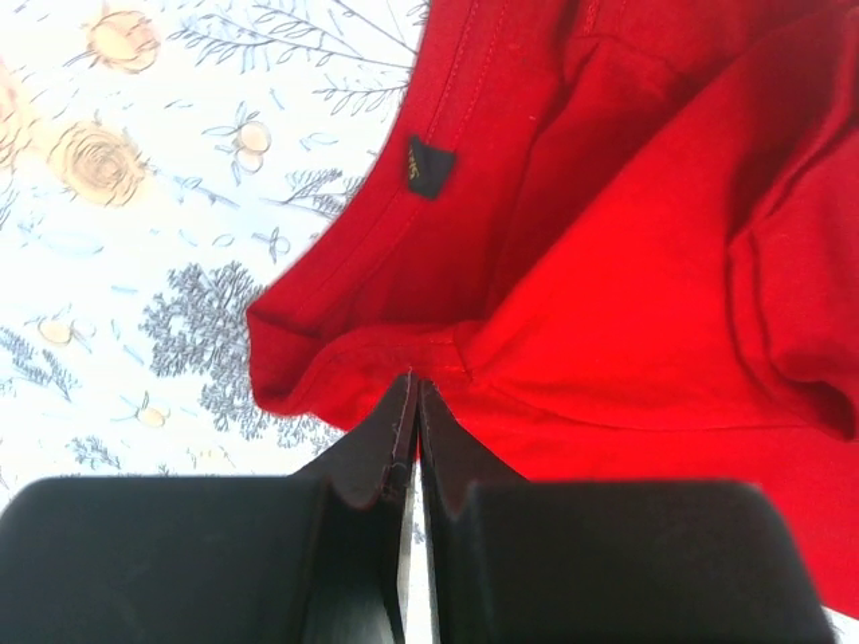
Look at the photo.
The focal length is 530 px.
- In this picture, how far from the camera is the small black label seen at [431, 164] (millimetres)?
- Roughly 174mm from the viewpoint.
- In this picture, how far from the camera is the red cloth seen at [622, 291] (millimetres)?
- Roughly 179mm from the viewpoint.
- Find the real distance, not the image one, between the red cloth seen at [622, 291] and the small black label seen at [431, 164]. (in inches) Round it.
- I get 3in.
